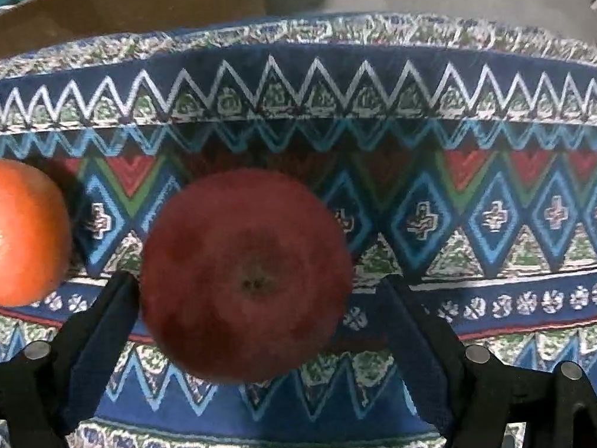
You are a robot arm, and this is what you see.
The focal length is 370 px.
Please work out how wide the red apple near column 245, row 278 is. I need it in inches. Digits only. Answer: 2.5
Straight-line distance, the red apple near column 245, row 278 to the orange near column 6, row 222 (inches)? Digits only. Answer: 3.6
